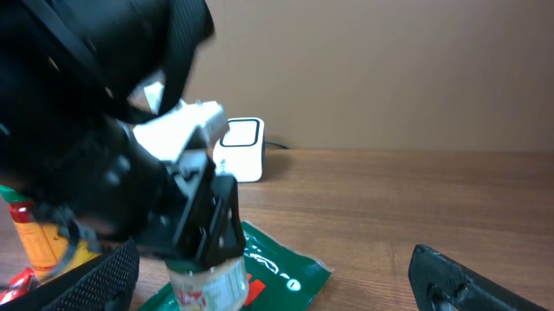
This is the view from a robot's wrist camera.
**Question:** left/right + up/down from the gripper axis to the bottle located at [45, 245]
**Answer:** 8.1 inches left, 4.2 inches down.

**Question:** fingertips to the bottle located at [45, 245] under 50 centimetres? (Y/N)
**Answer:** Y.

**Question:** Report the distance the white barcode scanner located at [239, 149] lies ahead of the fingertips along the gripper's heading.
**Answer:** 15.5 inches.

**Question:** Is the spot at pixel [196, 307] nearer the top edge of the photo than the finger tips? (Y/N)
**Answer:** N.

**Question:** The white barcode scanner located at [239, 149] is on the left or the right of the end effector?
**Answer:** Left.

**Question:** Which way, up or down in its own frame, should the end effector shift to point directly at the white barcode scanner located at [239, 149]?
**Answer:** Down.

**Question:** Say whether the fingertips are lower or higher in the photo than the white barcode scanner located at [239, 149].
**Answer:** Lower.

